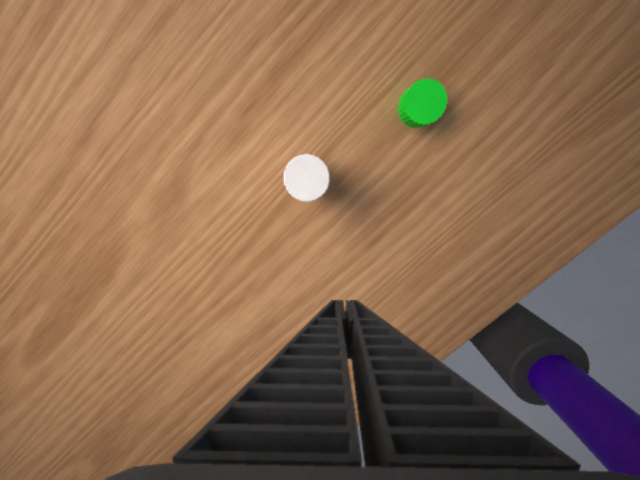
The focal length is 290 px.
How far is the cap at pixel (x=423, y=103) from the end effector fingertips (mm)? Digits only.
225
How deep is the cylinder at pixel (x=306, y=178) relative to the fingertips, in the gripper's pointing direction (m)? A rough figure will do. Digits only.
0.12
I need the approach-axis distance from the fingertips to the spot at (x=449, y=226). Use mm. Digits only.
196
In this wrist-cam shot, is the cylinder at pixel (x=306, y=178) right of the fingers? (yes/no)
no
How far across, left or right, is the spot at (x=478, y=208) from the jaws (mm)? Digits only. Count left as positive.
-155
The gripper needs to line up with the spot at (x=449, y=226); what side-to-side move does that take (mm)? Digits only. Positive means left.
-127
